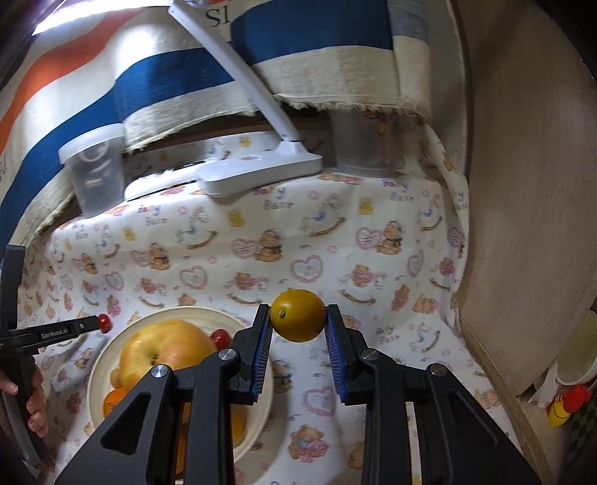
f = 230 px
- Estimate the offset from the camera to the large yellow apple in cm, expressed along x forward, y left, z up.
= (13.0, 8.2, -6.3)
